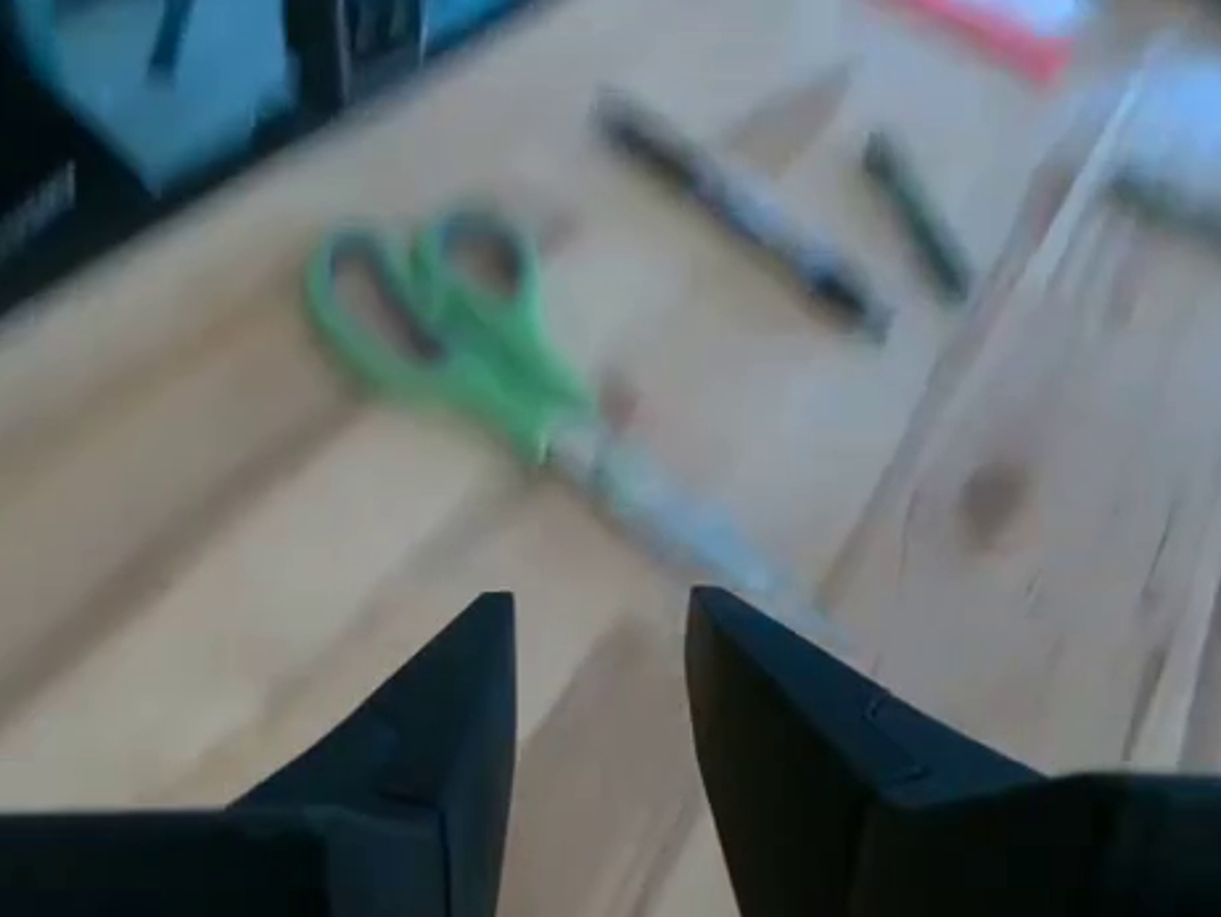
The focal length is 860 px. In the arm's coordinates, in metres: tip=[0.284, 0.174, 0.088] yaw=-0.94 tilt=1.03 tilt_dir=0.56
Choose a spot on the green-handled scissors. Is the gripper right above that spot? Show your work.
Green-handled scissors: pixel (474, 366)
Where the gripper would land: (513, 840)
Offset right in the picture ~ -0.013 m
Offset up in the picture ~ 0.126 m
Picture right, in the arm's axes = (cos(yaw), sin(yaw)) = (cos(-0.94), sin(-0.94)) = (0.590, -0.808)
Picture up, in the arm's axes = (-sin(yaw), cos(yaw)) = (0.808, 0.590)
Move = offset right * picture right + offset up * picture up = -0.013 * (0.590, -0.808) + 0.126 * (0.808, 0.590) = (0.094, 0.085) m
Goal = tip + move = (0.284, 0.174) + (0.094, 0.085) = (0.378, 0.259) m
Length of the move = sqrt(0.094**2 + 0.085**2) = 0.127 m
Lined up (within 0.02 m)? 0.127 >= 0.02, so no
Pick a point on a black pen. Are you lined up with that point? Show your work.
Black pen: pixel (738, 199)
Where the gripper would land: (513, 840)
Offset right in the picture ~ 0.080 m
Offset up in the picture ~ 0.224 m
Picture right, in the arm's axes = (cos(yaw), sin(yaw)) = (cos(-0.94), sin(-0.94)) = (0.590, -0.808)
Picture up, in the arm's axes = (-sin(yaw), cos(yaw)) = (0.808, 0.590)
Move = offset right * picture right + offset up * picture up = 0.080 * (0.590, -0.808) + 0.224 * (0.808, 0.590) = (0.228, 0.068) m
Goal = tip + move = (0.284, 0.174) + (0.228, 0.068) = (0.512, 0.242) m
Length of the move = sqrt(0.228**2 + 0.068**2) = 0.238 m
Lined up (within 0.02 m)? 0.238 >= 0.02, so no
